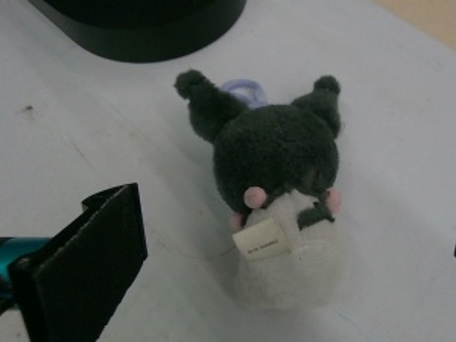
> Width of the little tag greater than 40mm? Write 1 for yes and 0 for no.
0
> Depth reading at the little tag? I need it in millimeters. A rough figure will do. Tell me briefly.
Close to 126mm.
